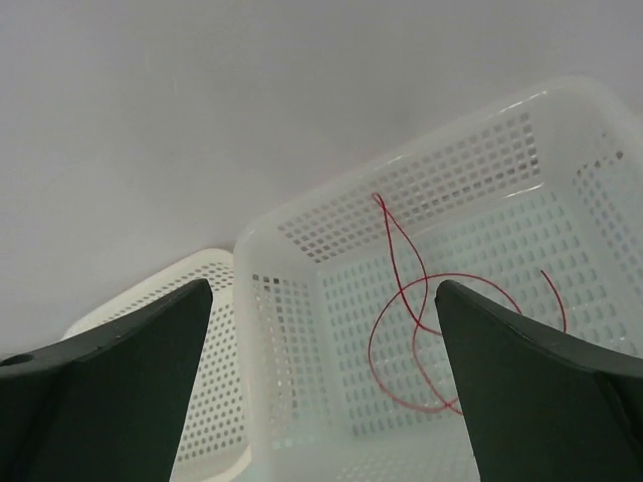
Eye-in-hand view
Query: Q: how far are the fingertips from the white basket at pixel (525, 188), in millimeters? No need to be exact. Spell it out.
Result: Three hundred four millimetres.
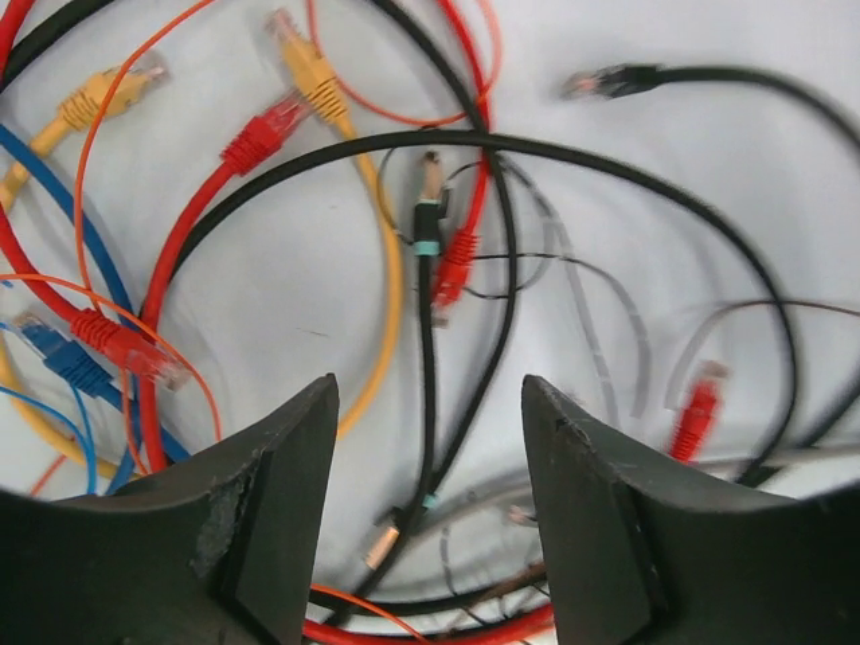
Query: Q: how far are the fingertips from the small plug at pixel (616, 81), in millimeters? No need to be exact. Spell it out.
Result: One hundred fifty-three millimetres.
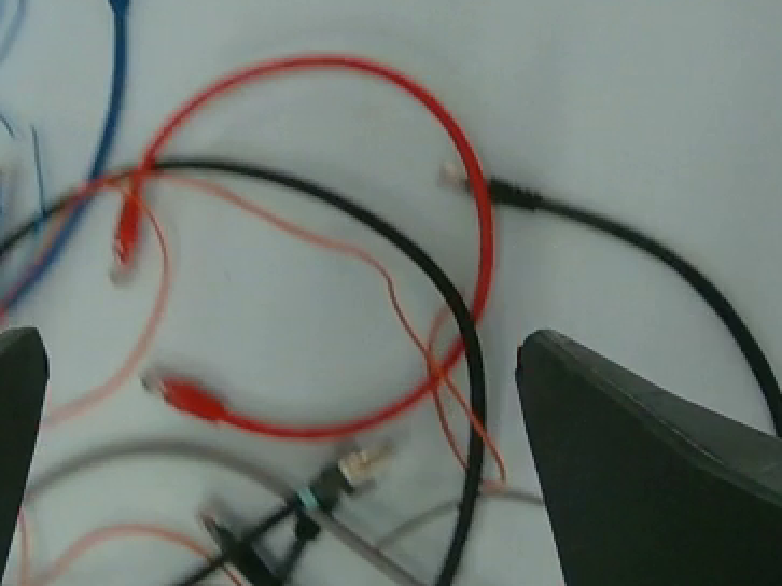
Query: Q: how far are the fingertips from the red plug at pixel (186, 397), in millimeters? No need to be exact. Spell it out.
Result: Two hundred forty-nine millimetres.
